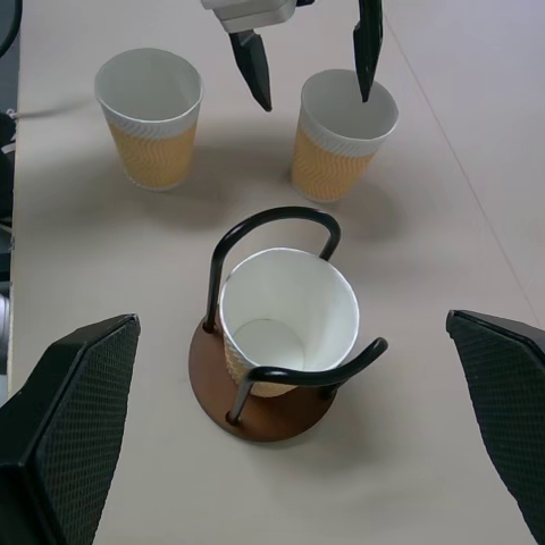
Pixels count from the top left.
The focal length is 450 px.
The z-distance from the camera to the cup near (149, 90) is 33.9 cm.
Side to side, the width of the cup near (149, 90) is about 6.7 cm.
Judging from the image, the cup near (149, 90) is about 9.9 cm long.
